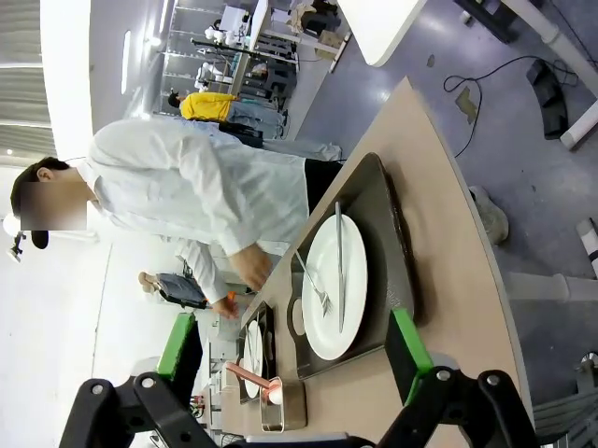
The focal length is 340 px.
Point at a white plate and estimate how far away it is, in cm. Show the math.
Pixel: (329, 343)
Edges: (334, 216), (334, 358)
Size in pixels = 358 − 216 = 142 px
True size ≈ 25.4 cm
Distance from the camera = focal length × true size ÷ size in pixels = 340 × 25.4 ÷ 142 = 60.8 cm
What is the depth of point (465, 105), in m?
1.445
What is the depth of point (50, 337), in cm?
410.5
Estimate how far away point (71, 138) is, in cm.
354.8
